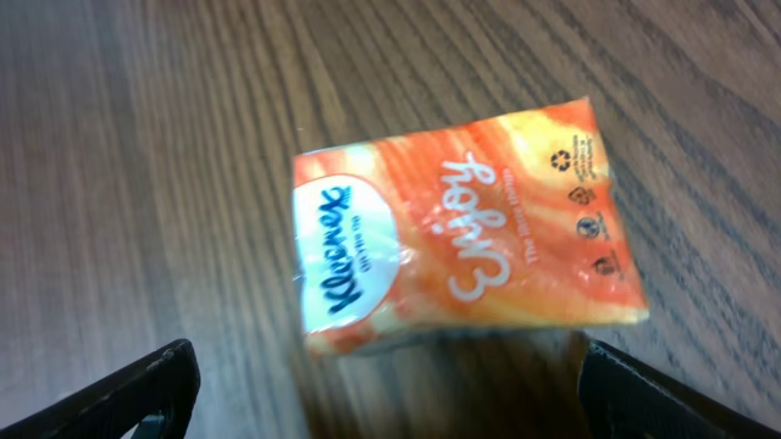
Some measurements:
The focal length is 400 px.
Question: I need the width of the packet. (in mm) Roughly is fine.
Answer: around 47mm

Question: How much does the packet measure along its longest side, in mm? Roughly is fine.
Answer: around 73mm

